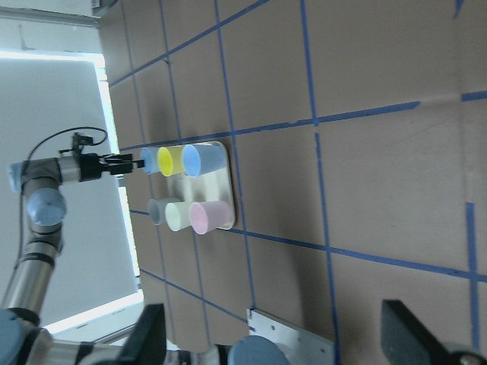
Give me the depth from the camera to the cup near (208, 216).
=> I'd say 81.6 centimetres.
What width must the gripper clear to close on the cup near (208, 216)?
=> About 6.7 centimetres.
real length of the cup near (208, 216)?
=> 10.6 centimetres or so.
